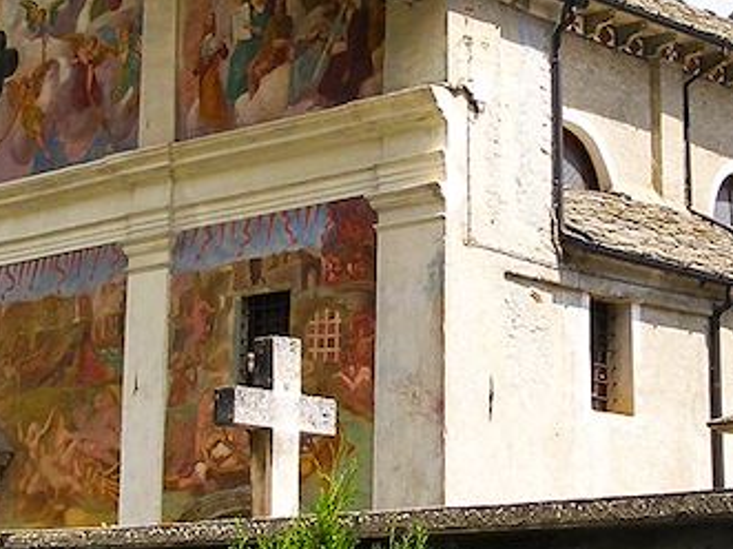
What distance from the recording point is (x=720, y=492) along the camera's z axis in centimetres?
555

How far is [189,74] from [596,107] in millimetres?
4055

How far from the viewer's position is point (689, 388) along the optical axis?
17.0 m

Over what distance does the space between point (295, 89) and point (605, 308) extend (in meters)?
2.94

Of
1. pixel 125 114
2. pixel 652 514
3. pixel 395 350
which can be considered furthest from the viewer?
pixel 125 114

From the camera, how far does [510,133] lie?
50.5ft

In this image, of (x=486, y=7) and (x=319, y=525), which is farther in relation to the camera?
(x=486, y=7)

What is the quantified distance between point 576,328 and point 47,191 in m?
4.93

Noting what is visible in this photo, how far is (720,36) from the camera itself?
2001cm

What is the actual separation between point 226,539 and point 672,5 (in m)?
16.2

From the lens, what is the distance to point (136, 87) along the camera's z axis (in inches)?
691

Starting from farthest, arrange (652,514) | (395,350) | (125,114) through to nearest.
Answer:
(125,114)
(395,350)
(652,514)

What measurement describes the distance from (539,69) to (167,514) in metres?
4.39

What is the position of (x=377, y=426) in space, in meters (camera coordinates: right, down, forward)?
(0.08, 1.06, 14.86)

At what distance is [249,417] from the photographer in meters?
11.3

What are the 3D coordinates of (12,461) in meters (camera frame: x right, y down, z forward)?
(-2.95, 1.55, 17.71)

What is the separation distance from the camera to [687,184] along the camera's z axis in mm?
20078

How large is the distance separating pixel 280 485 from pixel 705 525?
20.0ft

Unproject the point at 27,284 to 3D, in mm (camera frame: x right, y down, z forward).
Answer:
(-2877, 84, 18028)

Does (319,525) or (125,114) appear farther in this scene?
(125,114)

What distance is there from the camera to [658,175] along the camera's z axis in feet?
64.7

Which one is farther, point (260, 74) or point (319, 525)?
point (260, 74)

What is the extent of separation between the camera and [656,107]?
1983 cm
